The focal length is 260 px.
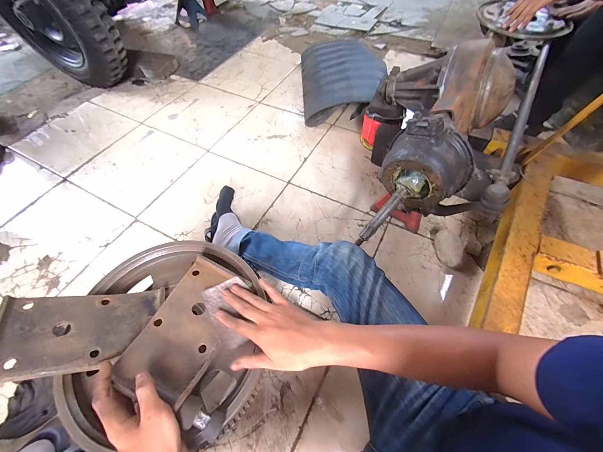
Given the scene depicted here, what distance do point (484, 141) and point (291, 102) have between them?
0.870m

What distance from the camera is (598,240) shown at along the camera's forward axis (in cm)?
86.1

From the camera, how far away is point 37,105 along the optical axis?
134.0 cm

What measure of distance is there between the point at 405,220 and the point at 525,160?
1.369 feet

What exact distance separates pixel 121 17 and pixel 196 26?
1.852 ft

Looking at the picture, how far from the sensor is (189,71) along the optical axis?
149.3 centimetres

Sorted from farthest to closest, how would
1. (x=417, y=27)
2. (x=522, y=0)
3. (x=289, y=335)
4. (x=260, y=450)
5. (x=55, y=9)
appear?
(x=417, y=27)
(x=55, y=9)
(x=522, y=0)
(x=260, y=450)
(x=289, y=335)

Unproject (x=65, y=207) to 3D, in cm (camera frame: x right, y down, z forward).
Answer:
(-89.1, -7.1, 99.6)

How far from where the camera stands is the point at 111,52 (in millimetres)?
1200

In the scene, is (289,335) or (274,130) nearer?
(289,335)

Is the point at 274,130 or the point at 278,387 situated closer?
the point at 278,387

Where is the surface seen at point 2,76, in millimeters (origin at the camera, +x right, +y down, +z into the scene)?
(-1692, -849, 1496)

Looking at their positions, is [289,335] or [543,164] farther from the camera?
[543,164]

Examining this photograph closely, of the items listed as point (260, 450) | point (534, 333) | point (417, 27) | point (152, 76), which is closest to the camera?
point (260, 450)

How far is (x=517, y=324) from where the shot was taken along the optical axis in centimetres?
57.4

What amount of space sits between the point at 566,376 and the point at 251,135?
3.930 feet

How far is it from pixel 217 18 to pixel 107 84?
102.2cm

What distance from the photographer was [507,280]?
62.5cm

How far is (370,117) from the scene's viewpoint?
1.036 metres

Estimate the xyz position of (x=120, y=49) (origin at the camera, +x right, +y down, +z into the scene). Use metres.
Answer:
(-0.839, -0.818, 1.222)

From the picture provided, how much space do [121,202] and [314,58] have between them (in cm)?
117.0

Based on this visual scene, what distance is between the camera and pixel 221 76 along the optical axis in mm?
1467

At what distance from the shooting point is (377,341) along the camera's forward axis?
342mm
